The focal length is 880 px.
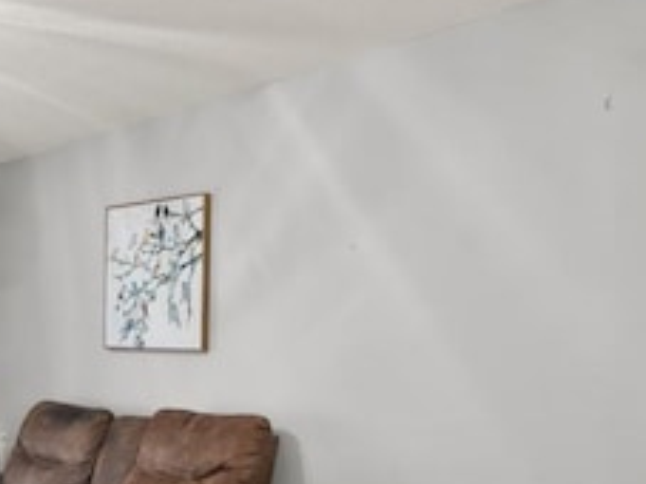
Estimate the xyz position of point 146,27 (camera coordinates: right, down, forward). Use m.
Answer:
(-0.67, -0.79, 3.41)

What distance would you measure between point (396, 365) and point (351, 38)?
1284mm

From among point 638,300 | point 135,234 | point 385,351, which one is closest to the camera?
point 638,300

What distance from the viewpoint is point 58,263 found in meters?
5.05

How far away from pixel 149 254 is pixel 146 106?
2.37 ft

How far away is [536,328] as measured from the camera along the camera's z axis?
3093 millimetres

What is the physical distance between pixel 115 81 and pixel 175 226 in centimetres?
75

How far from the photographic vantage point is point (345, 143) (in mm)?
3750

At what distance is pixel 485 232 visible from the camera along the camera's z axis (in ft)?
10.7

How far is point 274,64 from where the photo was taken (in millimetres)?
3835

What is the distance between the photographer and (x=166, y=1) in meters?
3.18

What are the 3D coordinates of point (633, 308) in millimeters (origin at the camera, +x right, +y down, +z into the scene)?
(997, 227, 2898)

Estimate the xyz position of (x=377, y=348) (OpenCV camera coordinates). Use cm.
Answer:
(21, 44, 352)

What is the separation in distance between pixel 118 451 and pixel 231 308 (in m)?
0.94

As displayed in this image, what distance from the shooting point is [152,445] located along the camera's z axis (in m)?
3.95

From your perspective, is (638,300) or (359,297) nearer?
(638,300)

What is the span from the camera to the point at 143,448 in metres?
3.98

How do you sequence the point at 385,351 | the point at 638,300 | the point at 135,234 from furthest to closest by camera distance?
the point at 135,234 → the point at 385,351 → the point at 638,300

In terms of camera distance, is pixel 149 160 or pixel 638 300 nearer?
pixel 638 300

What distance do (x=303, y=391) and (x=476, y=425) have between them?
2.84ft

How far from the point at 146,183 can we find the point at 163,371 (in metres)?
0.98

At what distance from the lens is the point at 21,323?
5.25m
